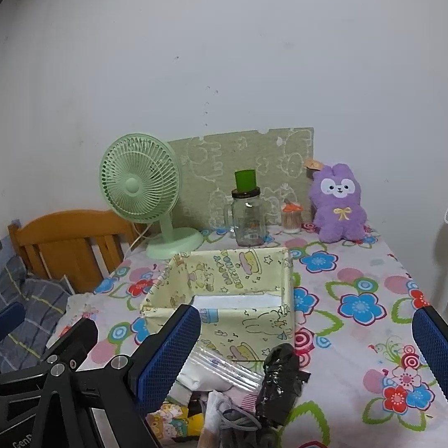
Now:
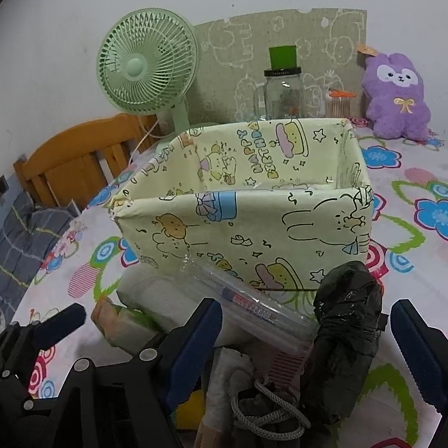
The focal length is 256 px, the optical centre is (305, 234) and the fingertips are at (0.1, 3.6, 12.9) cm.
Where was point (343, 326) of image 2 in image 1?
[275, 376]
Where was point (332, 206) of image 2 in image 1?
[267, 316]
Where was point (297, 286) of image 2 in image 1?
[255, 358]
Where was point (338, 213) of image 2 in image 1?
[271, 319]
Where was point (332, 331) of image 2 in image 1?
[270, 379]
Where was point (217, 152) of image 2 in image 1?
[200, 269]
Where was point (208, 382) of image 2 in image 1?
[205, 408]
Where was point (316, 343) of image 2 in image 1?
[263, 386]
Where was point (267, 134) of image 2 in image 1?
[234, 259]
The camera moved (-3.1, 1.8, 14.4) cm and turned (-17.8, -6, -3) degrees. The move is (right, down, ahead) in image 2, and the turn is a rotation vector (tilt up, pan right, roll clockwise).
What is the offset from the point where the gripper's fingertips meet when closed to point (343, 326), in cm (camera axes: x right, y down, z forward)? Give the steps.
Same point in image 1: (275, 376)
Lens distortion: too large to triangulate
Estimated depth ~ 13.1 cm
Right of the camera ~ 2.0 cm
Down from the camera ~ 5.0 cm
From the fingertips = (right, down, depth) - fingertips = (2.0, 5.0, 13.1) - (0.1, 3.6, 12.9) = (1.9, 1.4, 0.2) cm
Is that point where the fingertips would close? maybe
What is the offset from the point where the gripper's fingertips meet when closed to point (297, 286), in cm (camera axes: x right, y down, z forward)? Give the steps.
Same point in image 1: (255, 358)
Lens distortion: too large to triangulate
Estimated depth ~ 20.2 cm
Right of the camera = (x - centre x) * depth / focal length = (297 - 305) * 20.2 / 256 = -0.6 cm
Down from the camera = (y - centre y) * depth / focal length = (286 - 234) * 20.2 / 256 = 4.1 cm
From the fingertips = (right, down, depth) - fingertips = (-0.6, 4.1, 20.2) - (0.1, 3.6, 12.9) = (-0.7, 0.5, 7.3) cm
Is that point where the fingertips would close? no
